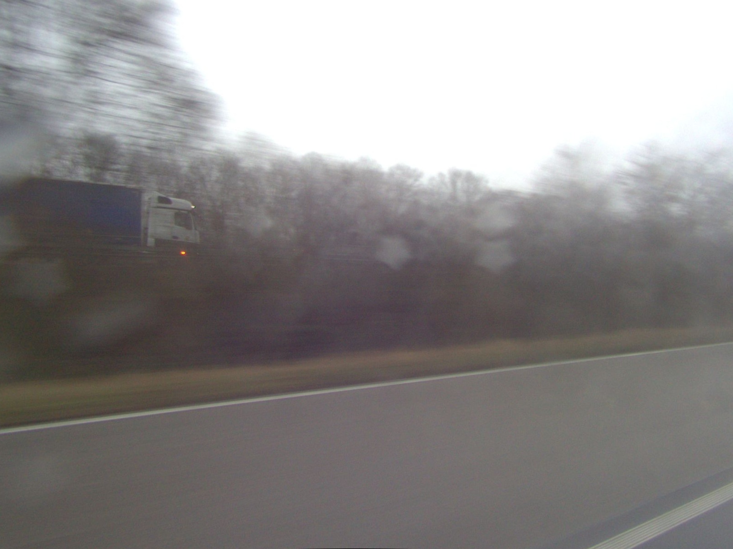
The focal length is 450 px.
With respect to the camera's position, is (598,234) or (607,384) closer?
(607,384)

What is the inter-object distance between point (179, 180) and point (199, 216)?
33.6 inches

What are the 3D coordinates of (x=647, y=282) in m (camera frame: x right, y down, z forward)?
(10.78, 0.29, 17.56)

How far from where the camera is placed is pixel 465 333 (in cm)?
1394

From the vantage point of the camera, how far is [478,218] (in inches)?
550

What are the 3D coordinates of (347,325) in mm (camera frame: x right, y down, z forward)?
(-479, 1215, 11067)

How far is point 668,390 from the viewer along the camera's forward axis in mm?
6209

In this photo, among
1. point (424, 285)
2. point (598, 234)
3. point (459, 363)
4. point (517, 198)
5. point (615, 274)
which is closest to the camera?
point (459, 363)

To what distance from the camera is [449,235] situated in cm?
1371

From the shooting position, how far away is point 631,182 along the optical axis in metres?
19.4

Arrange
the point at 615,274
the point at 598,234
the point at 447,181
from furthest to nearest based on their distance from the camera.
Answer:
the point at 598,234, the point at 615,274, the point at 447,181

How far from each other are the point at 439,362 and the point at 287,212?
6674 millimetres

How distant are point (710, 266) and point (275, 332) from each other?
2094 centimetres

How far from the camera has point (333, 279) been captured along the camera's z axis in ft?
39.1

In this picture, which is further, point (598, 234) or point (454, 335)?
point (598, 234)

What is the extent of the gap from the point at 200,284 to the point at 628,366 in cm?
860

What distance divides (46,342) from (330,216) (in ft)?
22.3

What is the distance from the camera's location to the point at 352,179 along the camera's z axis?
1274 cm

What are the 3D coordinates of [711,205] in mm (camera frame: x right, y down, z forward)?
(15328, -2954, 20389)

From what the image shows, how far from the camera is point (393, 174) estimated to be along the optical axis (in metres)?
12.6

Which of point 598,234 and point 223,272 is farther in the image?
point 598,234

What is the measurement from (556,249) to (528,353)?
8692 millimetres

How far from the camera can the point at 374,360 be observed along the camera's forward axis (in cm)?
800
